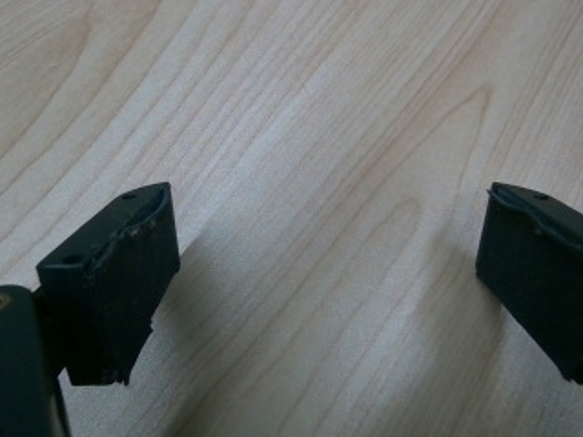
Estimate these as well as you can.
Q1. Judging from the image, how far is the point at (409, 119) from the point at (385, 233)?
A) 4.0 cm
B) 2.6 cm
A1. A) 4.0 cm

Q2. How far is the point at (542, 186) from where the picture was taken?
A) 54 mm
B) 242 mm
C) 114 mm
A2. C) 114 mm

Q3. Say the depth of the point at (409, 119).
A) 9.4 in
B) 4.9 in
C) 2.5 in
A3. B) 4.9 in

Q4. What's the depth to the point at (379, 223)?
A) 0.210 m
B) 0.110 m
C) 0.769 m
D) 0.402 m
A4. B) 0.110 m

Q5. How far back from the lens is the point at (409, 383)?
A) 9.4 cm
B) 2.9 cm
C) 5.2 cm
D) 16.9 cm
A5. A) 9.4 cm

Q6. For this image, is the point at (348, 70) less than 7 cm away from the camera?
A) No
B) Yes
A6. A) No

